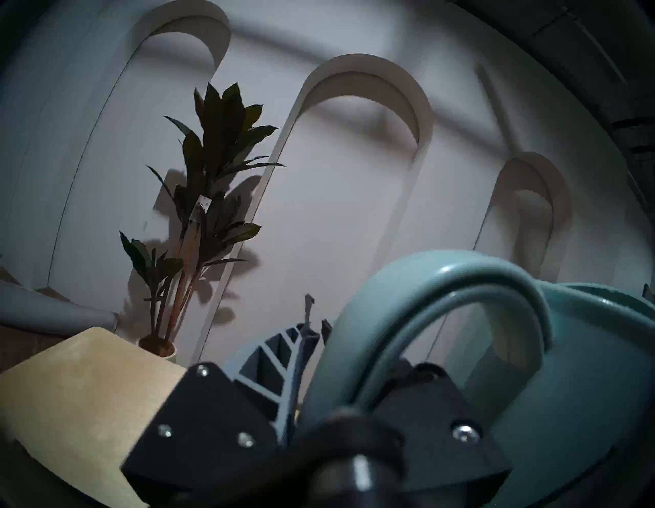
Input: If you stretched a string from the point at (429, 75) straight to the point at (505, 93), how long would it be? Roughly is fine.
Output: ~0.6 m
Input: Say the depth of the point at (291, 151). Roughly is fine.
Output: The point at (291, 151) sits about 1.5 m away.
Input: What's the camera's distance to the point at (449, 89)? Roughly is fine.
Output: Approximately 1.4 m.
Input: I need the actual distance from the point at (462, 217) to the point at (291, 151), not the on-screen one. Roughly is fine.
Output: Straight line: 1.1 m.
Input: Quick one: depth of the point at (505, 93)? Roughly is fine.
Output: It's about 1.4 m away.
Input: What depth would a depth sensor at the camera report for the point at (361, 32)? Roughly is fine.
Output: Maybe 1.3 m.
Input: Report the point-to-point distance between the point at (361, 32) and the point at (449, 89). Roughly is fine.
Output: About 0.6 m apart.
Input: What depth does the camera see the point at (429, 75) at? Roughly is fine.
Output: 1.3 m.
